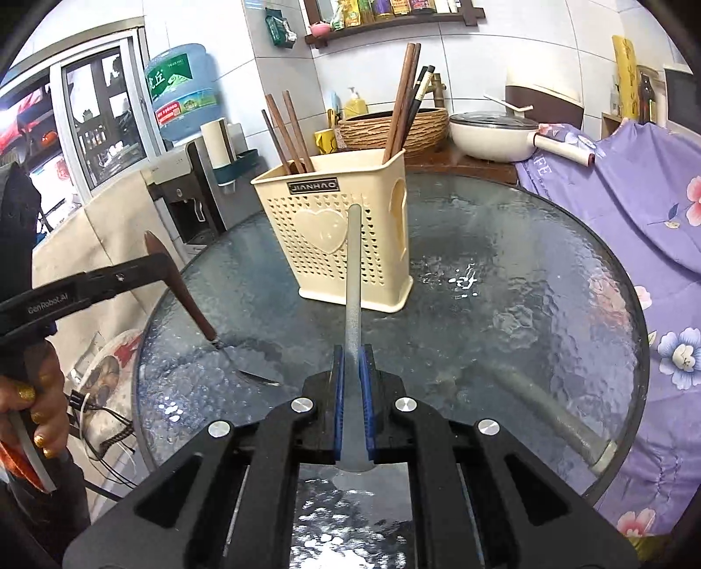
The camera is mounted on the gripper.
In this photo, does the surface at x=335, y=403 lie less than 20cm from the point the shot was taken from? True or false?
true
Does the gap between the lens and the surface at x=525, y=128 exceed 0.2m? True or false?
true
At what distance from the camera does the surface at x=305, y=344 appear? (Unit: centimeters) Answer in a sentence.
Seen from the camera, the surface at x=305, y=344 lies at a depth of 27.8cm.
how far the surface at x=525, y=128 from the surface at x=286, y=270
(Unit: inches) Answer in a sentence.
From the surface at x=525, y=128 to the surface at x=286, y=270 it is 27.4in.
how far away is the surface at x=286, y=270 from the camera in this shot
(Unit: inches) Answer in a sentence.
The distance from the camera to the surface at x=286, y=270 is 15.7in.
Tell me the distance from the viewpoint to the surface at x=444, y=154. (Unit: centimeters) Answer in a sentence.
The z-distance from the camera to the surface at x=444, y=154 is 74.9cm.
